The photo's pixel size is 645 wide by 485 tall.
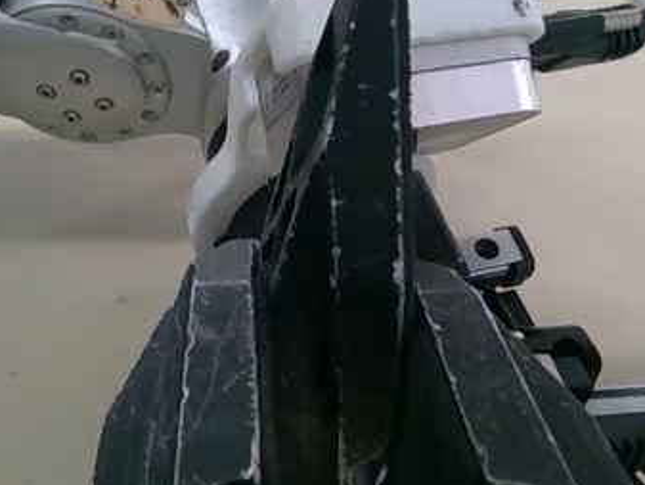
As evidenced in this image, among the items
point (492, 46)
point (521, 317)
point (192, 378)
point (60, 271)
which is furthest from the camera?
point (60, 271)

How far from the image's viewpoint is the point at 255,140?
0.515 ft

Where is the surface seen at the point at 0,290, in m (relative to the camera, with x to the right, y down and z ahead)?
(-0.096, 0.015, 0.221)

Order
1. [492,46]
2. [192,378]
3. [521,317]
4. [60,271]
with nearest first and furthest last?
[192,378], [492,46], [521,317], [60,271]

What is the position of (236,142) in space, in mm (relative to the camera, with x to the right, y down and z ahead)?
(-19, -22, 165)

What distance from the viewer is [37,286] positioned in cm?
22.3

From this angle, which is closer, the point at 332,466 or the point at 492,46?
the point at 332,466

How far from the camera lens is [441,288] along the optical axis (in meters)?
0.080

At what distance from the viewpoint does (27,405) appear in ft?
0.625

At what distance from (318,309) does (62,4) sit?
154 mm

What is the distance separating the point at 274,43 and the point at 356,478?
0.271 ft

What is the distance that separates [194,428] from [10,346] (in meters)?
0.163

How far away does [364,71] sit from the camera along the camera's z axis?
0.069 m

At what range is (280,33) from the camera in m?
0.134

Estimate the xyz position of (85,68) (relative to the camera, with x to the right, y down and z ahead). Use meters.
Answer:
(-0.066, -0.048, 0.204)

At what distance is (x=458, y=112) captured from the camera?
0.119m

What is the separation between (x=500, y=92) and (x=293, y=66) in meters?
0.036

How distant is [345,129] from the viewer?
0.228ft

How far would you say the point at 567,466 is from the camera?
62mm

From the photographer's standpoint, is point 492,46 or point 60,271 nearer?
point 492,46

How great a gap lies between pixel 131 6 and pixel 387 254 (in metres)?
0.155

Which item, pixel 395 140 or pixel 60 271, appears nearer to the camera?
pixel 395 140

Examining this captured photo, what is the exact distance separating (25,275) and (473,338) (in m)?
0.186
